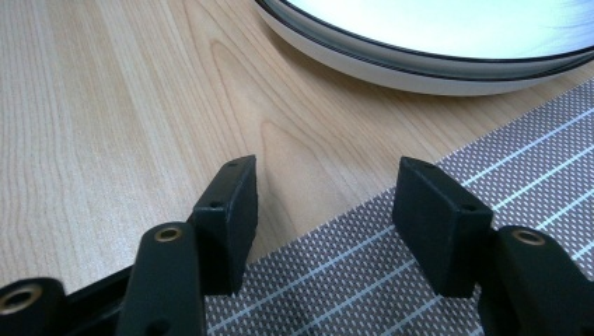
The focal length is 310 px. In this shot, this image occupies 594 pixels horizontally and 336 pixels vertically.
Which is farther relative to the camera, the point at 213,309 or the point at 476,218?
the point at 213,309

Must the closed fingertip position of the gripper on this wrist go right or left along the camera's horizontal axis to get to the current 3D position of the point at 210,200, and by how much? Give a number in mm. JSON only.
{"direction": "left", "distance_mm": 29}

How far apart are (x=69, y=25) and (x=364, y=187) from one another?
0.575 ft

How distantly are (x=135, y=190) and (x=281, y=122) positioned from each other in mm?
63

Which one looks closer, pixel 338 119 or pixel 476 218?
pixel 476 218

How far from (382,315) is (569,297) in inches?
2.12

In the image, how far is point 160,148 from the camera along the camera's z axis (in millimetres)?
122

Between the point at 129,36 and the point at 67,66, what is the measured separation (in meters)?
0.032

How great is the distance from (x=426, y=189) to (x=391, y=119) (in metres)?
0.062

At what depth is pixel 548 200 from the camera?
0.367 ft

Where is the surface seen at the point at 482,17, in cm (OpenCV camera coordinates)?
(9.3, -7.5, 15.0)

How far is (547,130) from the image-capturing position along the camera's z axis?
12.9 centimetres

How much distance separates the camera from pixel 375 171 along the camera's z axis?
0.118 m

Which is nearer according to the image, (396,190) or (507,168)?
(396,190)

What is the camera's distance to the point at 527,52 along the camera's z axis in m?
0.130

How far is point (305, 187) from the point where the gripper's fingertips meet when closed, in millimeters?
6

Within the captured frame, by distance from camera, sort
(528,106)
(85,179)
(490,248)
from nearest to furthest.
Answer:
1. (490,248)
2. (85,179)
3. (528,106)

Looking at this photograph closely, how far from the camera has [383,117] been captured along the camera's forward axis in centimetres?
13.2

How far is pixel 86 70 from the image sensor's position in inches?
5.68

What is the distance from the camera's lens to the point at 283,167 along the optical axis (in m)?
0.119

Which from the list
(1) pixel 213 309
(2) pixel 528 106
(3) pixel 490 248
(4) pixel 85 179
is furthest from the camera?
(2) pixel 528 106

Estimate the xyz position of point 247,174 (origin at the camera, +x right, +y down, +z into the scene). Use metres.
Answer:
(-0.014, 0.002, 0.084)

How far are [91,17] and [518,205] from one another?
0.223 m

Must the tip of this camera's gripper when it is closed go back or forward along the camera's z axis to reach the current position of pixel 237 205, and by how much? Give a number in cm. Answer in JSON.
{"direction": "back", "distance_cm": 3.9}

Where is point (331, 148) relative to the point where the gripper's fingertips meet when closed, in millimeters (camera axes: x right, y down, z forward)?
(5, -14, 11)

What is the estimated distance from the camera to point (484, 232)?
6.4 centimetres

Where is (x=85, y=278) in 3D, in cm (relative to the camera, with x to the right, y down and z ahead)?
(-6.8, 3.6, 9.7)
